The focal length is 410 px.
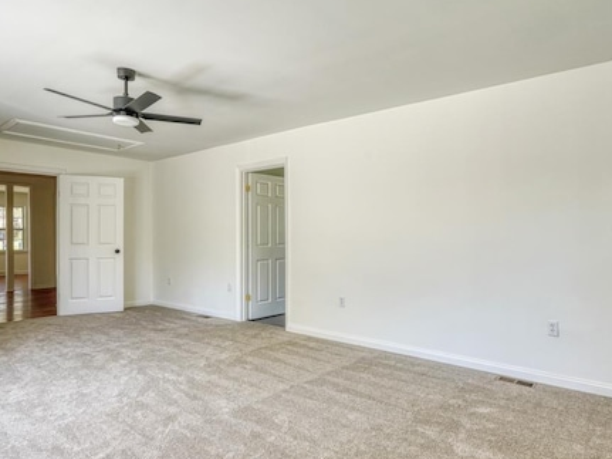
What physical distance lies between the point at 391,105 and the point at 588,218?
79.8 inches

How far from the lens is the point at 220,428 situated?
8.42 feet

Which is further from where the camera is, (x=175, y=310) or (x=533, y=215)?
(x=175, y=310)

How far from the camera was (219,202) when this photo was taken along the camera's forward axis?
608 cm

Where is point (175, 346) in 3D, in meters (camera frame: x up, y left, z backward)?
(-1.25, 1.39, -4.50)

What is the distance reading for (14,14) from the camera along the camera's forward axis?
258 centimetres

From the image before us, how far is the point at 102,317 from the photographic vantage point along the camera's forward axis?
6056 mm

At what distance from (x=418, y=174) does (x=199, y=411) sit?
9.13 feet

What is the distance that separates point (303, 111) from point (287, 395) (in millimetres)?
2769

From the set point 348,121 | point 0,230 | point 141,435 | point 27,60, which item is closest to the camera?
point 141,435

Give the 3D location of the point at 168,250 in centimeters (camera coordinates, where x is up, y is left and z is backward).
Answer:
(-36, 225, -696)

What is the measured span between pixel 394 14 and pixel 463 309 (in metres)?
2.50

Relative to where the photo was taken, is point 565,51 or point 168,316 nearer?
point 565,51

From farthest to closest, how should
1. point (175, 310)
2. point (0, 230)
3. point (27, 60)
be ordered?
1. point (0, 230)
2. point (175, 310)
3. point (27, 60)

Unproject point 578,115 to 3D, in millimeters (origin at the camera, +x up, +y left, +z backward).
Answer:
(873, -2104, -3085)

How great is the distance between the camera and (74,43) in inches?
115

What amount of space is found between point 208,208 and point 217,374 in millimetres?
3176

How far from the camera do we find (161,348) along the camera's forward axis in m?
4.40

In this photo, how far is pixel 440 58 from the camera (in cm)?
299

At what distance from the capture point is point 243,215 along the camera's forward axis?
5.76 metres

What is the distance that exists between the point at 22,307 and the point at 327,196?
5586mm

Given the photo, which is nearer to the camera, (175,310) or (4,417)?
(4,417)

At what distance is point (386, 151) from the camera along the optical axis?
422 cm
